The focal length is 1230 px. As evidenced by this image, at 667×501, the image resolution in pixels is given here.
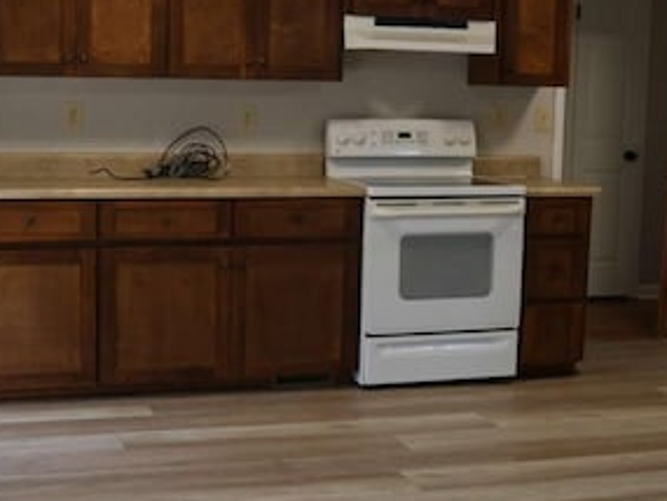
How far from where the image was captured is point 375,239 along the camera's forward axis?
5332 millimetres

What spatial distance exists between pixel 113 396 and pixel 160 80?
4.74 feet

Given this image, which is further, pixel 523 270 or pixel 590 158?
pixel 590 158

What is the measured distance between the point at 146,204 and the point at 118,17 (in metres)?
0.82

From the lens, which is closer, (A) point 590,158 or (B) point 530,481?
(B) point 530,481

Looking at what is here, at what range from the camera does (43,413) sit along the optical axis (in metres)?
4.86

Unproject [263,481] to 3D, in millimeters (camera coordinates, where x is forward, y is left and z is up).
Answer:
(4133, 236, -771)

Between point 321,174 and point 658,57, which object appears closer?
point 321,174

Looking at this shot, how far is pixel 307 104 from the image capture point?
582 centimetres

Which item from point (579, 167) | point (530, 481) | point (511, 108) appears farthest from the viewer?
point (579, 167)

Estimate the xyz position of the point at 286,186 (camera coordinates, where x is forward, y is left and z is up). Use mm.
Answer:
(5388, 205, 281)

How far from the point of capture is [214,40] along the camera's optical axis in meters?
5.32

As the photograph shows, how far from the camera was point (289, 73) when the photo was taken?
545cm

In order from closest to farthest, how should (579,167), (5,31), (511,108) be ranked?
(5,31)
(511,108)
(579,167)

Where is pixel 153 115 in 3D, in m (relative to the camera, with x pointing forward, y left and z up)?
(5.58, 0.82, 0.61)

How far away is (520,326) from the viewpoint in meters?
5.64

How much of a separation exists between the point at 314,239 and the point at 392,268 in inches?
14.1

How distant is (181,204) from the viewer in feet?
16.7

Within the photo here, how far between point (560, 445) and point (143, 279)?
1789mm

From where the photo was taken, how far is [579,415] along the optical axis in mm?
5126

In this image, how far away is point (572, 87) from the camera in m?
7.60

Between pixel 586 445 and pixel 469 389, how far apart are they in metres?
0.87

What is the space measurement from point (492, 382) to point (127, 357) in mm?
1658
